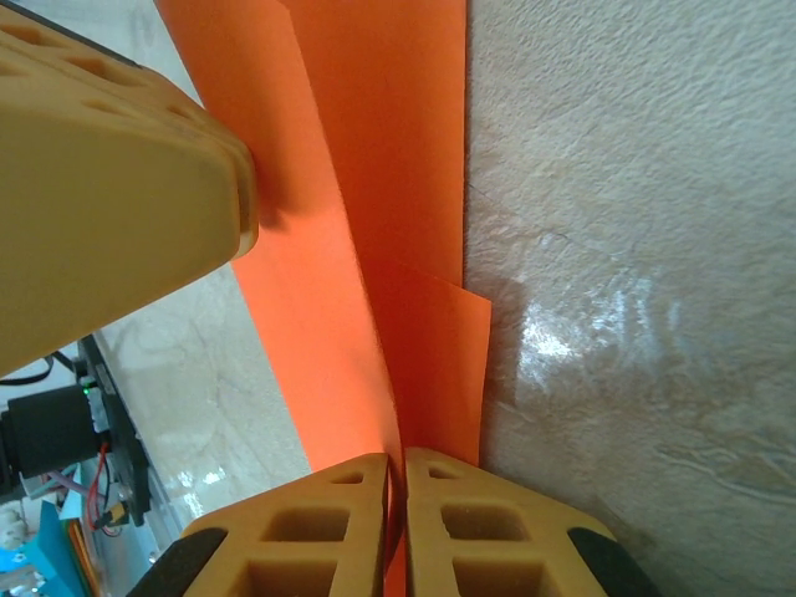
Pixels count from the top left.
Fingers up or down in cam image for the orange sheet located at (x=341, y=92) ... up
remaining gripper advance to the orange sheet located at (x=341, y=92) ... 1 centimeter
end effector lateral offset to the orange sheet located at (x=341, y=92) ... left: 1 centimeter
